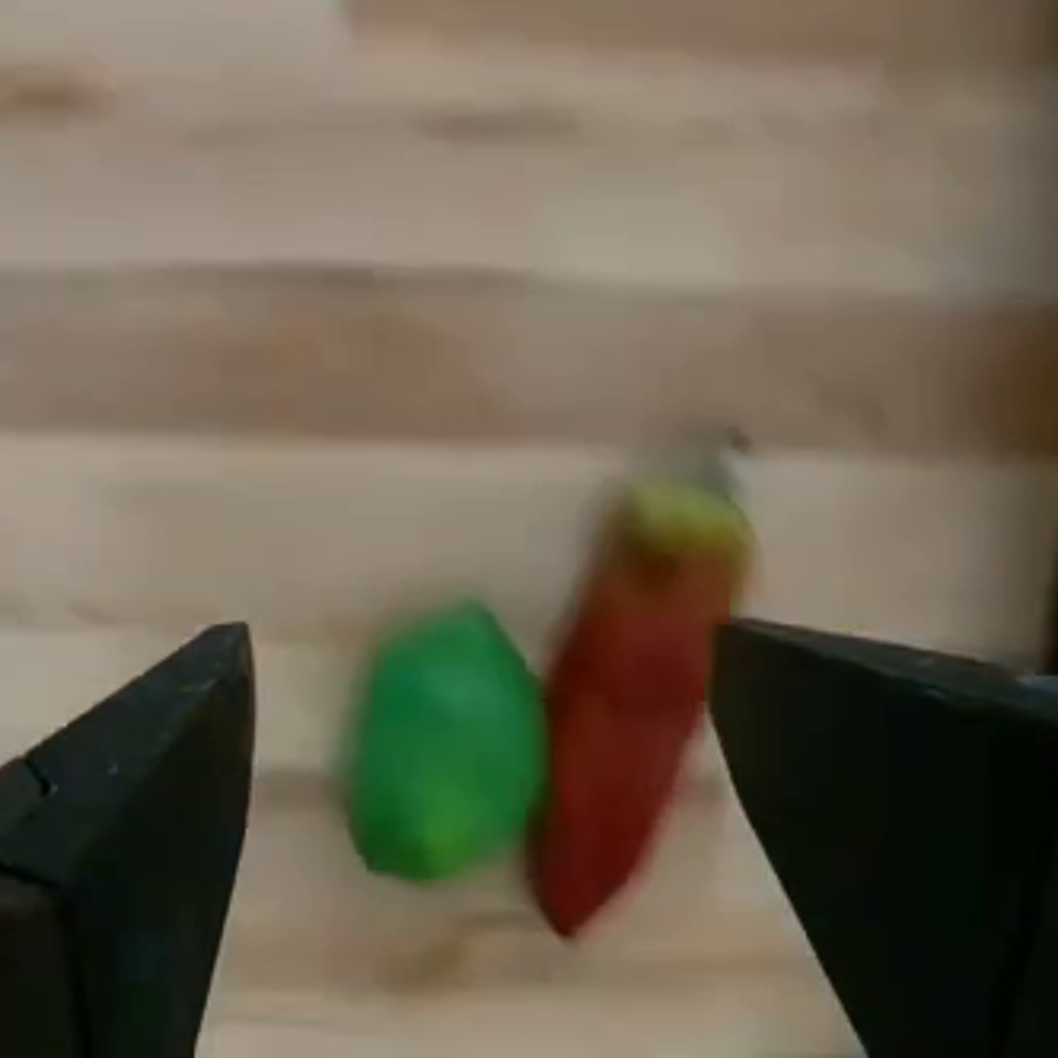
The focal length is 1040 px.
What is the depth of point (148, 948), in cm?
7.1
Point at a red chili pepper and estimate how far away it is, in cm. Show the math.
Pixel: (632, 670)
Edges: (555, 929), (690, 484)
Size in pixels = sqrt((690 - 555)**2 + (929 - 484)**2) = 465 px
True size ~ 12.0 cm
Distance = focal length * true size / size in pixels = 1040 * 12.0 / 465 = 26.8 cm
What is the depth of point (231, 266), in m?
0.24
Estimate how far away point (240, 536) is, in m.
0.25
